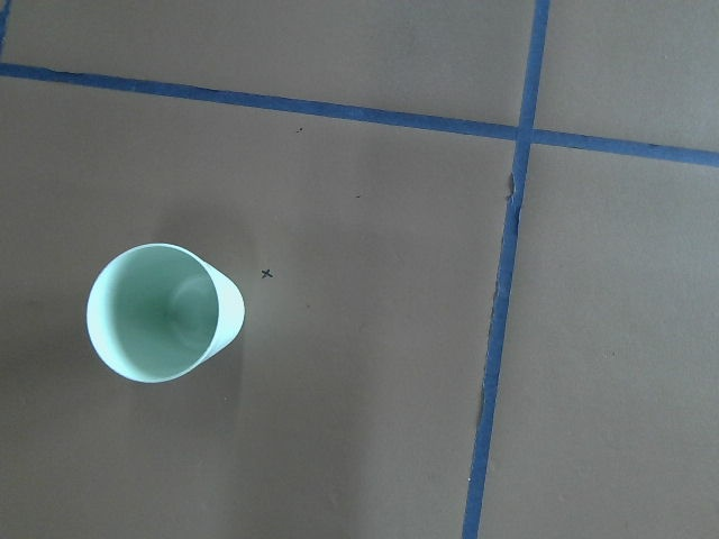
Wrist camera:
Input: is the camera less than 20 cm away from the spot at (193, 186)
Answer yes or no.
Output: no
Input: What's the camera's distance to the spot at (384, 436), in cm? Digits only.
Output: 35.5
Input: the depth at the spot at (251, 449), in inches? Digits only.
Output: 14.2
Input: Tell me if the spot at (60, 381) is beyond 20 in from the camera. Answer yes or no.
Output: no
